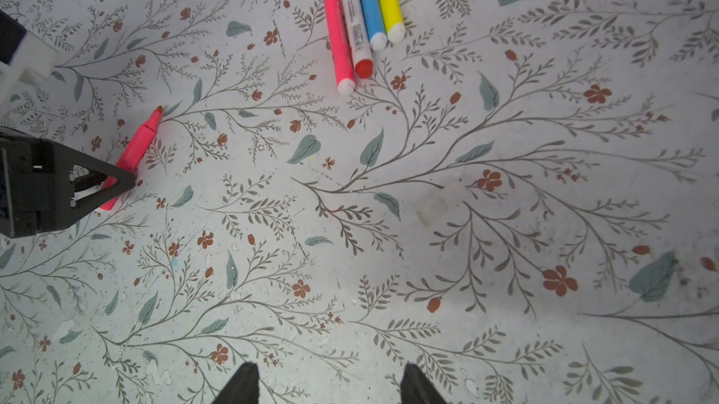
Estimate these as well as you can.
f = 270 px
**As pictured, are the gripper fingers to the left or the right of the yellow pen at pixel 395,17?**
left

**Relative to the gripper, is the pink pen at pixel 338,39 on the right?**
yes

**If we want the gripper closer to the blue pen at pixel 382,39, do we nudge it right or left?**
right

